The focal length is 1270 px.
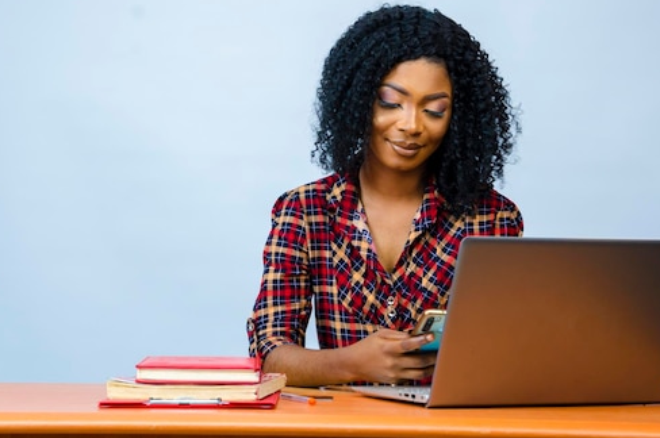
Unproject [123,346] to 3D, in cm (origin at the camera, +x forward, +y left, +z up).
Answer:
(358, 58, -36)

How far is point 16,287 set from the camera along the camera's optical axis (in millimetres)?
3592

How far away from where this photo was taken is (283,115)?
3643 millimetres

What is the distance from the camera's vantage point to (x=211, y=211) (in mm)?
3648

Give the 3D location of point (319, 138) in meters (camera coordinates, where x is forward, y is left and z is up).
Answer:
(2.56, 0.02, 0.16)

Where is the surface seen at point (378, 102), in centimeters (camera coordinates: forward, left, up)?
(234, -9, 22)

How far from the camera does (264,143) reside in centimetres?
364

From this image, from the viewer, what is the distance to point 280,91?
12.0 feet

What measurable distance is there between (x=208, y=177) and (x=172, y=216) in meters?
0.15

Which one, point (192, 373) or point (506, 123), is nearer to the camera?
point (192, 373)

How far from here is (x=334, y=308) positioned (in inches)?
94.9

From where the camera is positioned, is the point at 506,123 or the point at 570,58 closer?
the point at 506,123

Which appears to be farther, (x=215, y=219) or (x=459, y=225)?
(x=215, y=219)

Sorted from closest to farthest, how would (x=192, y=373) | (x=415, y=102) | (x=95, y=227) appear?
1. (x=192, y=373)
2. (x=415, y=102)
3. (x=95, y=227)

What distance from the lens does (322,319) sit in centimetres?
243

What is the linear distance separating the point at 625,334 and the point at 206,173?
2.13 meters

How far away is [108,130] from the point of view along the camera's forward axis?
3630 mm

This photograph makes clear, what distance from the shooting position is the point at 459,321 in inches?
61.6

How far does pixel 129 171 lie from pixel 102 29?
0.42 metres

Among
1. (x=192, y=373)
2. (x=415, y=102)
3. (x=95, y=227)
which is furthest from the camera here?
(x=95, y=227)

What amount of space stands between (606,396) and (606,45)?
2.11 meters

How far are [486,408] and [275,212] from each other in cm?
92

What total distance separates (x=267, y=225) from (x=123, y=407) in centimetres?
208
